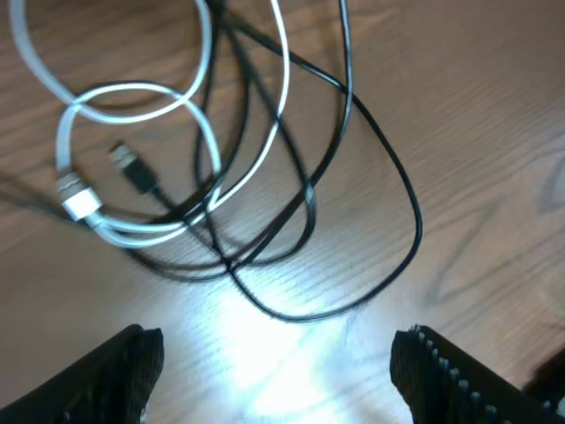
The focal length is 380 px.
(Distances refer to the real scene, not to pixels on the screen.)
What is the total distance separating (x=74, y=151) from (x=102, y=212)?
0.139 feet

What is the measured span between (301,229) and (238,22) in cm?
15.0

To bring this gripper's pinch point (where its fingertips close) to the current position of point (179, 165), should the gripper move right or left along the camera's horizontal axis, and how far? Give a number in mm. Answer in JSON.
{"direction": "left", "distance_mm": 68}

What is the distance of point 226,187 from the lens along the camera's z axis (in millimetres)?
269

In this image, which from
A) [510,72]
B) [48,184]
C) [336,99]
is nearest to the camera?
[48,184]

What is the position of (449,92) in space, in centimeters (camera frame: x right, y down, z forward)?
(13.2, -9.5, 30.4)

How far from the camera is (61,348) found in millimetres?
258

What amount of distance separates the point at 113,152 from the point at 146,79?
0.168 feet

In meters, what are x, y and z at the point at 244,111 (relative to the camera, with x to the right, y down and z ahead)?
(-0.026, -0.069, 0.263)

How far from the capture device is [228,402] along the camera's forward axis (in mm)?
300

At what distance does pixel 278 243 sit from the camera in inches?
11.32

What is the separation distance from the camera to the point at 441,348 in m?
0.079

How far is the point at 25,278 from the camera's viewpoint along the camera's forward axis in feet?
0.801

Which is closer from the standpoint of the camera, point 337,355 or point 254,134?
point 254,134

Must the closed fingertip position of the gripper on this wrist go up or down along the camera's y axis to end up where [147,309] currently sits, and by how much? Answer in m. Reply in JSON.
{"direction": "down", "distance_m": 0.035}

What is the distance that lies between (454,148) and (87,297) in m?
0.300

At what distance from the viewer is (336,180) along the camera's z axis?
291 millimetres

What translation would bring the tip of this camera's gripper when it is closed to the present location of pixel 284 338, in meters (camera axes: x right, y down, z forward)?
(0.003, 0.067, 0.208)

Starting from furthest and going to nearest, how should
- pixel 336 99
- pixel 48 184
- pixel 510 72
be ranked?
pixel 510 72 > pixel 336 99 > pixel 48 184

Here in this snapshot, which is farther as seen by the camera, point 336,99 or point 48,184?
point 336,99

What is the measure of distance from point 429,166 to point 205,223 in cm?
18.3

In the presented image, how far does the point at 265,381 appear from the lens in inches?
12.02

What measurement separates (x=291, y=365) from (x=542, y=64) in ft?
1.079

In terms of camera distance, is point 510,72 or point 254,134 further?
point 510,72

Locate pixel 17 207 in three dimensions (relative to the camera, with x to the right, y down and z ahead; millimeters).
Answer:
(-166, -3, 236)

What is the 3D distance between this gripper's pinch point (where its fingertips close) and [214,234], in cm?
18.5

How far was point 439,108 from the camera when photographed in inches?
11.96
